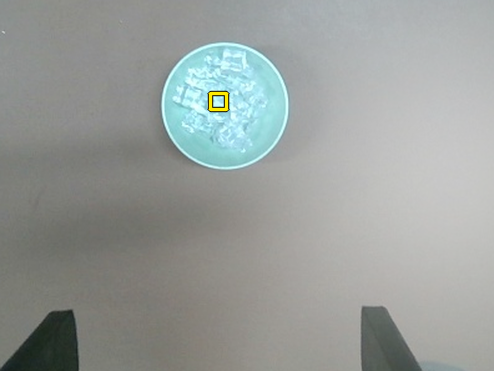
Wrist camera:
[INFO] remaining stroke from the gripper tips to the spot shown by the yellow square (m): 0.389
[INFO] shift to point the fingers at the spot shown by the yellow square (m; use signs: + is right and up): -0.022, 0.059
